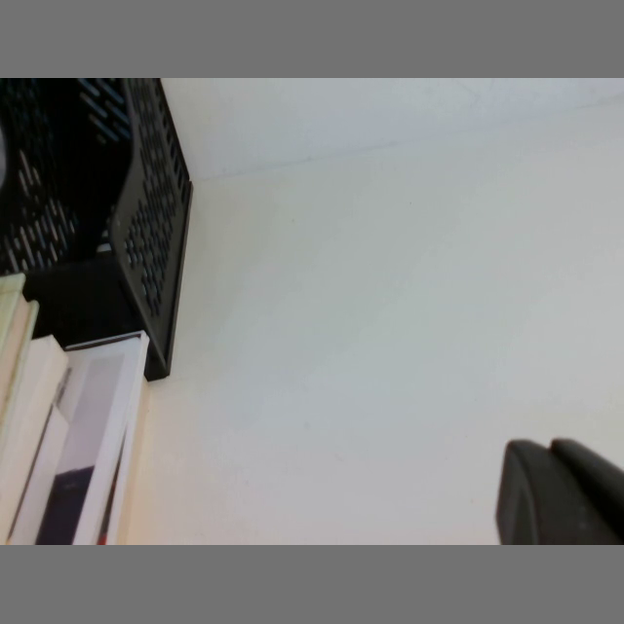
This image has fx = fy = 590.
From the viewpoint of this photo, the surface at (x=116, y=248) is 31cm away.
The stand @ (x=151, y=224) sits 40cm from the camera.
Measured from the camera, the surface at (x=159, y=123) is 47cm away.
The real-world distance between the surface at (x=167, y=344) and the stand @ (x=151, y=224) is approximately 8cm.
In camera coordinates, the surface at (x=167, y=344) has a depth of 38cm.
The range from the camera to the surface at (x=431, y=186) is 51cm.
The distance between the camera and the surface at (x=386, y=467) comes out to 30cm.
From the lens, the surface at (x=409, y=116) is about 56cm away.
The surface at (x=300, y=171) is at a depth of 56cm.
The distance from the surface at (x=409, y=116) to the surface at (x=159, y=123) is 23cm.
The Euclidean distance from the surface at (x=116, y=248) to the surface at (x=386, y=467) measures 18cm.
